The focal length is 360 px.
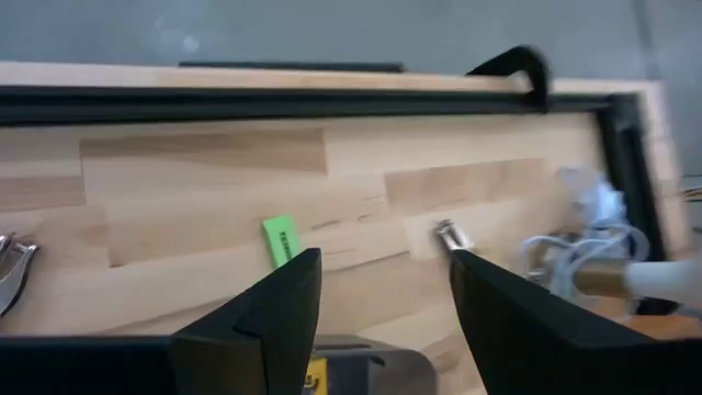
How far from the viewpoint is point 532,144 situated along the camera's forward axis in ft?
1.359

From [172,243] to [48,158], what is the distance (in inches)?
3.58

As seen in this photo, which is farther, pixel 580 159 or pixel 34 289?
pixel 580 159

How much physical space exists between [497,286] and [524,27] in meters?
1.987

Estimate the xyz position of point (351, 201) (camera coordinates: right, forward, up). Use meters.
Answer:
(-0.002, 0.309, 0.000)

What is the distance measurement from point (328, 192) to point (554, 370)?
25.0 centimetres

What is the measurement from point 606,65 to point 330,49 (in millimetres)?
1640

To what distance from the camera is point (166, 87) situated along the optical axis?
242 millimetres

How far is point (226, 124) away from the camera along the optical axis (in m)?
0.272

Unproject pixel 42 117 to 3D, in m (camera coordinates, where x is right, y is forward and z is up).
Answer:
(-0.192, 0.217, 0.051)

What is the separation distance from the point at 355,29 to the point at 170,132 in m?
1.204

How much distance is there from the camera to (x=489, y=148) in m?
0.385

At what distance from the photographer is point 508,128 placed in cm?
40.1

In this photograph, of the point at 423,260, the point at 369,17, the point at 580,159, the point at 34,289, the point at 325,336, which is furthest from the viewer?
the point at 369,17

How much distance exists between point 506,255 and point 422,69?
118.5cm

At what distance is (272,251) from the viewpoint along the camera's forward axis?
269 millimetres

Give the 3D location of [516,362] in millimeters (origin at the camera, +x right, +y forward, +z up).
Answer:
(33, 71, -33)

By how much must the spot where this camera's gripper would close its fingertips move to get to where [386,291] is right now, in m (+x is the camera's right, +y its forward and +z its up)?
(0.019, 0.205, -0.061)

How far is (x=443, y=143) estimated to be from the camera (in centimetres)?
35.9

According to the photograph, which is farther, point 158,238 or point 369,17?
point 369,17

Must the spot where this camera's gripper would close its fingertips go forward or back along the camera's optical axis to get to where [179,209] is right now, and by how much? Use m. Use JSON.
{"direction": "forward", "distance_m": 0.142}

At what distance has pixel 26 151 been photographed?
219 millimetres

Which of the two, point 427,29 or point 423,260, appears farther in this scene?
point 427,29

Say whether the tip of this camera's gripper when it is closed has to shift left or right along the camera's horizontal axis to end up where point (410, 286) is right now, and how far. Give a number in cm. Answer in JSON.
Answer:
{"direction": "right", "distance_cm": 4.2}

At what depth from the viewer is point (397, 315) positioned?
12.48 inches

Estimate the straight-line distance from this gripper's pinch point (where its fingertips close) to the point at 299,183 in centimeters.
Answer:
19.3

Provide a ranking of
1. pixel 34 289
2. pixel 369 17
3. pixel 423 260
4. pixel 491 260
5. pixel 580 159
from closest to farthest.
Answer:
1. pixel 34 289
2. pixel 423 260
3. pixel 491 260
4. pixel 580 159
5. pixel 369 17
